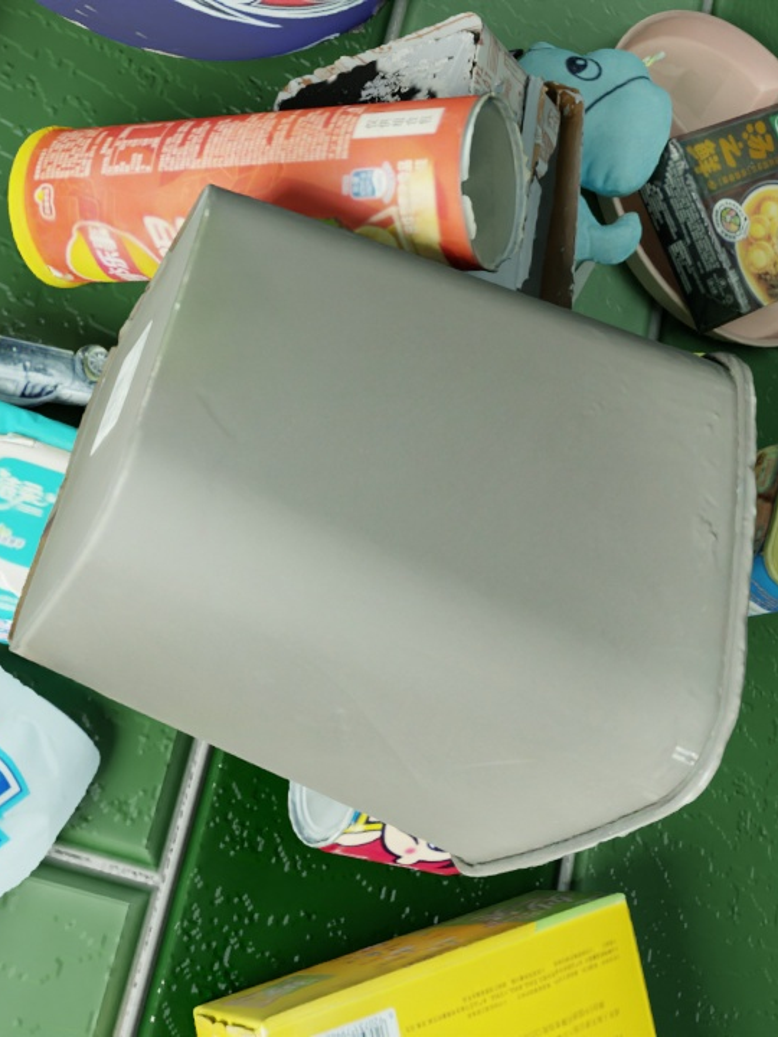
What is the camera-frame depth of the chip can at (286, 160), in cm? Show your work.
Opposite edges: (7, 202), (526, 182)
Physical size parallel to the image plane ≈ 21.9 cm
Apparent size = sqrt((526 - 7)^2 + (202 - 182)^2) = 519 px
Focal length ≈ 1320 px
Distance from the camera = focal length * physical size / apparent size = 1320 * 21.9 / 519 = 55.7 cm
